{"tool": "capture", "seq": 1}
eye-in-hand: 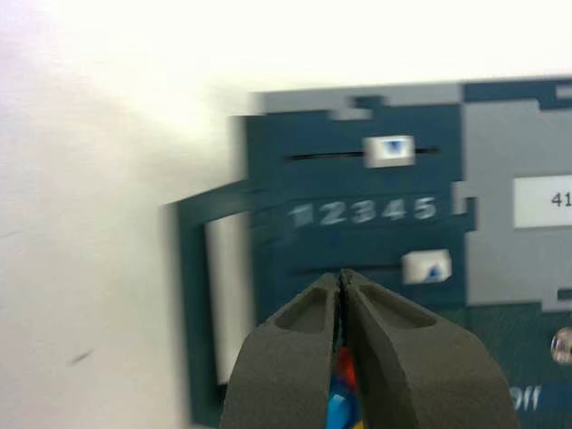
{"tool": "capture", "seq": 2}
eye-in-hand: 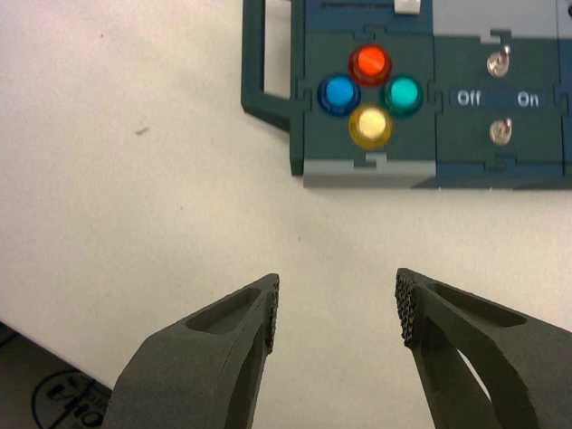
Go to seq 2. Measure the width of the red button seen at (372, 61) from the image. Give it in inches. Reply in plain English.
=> 1.2 inches wide.
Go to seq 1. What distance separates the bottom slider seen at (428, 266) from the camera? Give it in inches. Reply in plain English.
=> It's roughly 7.5 inches from the lens.
